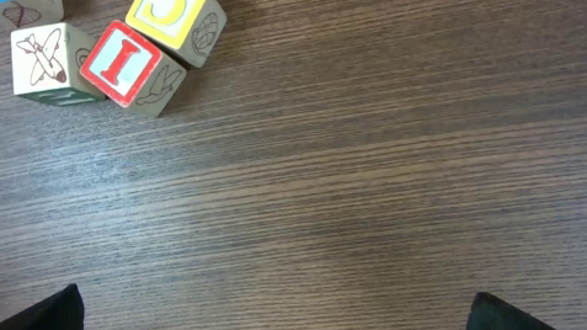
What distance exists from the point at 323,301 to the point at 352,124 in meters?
0.084

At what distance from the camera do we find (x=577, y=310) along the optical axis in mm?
179

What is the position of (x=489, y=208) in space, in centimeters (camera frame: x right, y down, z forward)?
(8.8, 2.0, 18.4)

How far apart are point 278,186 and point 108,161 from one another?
89 mm

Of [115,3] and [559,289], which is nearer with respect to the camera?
[559,289]

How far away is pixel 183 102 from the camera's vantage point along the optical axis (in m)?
0.198

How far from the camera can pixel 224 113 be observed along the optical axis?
19.6 cm

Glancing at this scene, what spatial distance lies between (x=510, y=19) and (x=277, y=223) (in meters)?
0.142

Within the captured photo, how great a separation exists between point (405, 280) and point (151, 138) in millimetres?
141

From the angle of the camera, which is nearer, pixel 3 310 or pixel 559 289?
pixel 559 289

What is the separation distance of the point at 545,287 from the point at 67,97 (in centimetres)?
23.9

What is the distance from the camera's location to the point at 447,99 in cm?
18.6

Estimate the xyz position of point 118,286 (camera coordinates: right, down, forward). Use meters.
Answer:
(-0.090, 0.062, 0.200)

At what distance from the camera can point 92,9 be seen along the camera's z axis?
204 mm

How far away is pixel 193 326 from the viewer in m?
0.195

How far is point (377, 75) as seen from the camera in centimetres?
18.9

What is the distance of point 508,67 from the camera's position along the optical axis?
18.4cm

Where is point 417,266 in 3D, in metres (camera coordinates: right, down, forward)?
(0.057, 0.047, 0.186)

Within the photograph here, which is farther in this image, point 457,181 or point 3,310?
point 3,310

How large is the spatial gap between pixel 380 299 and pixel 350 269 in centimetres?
2.0

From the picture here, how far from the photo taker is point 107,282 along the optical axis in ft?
0.658
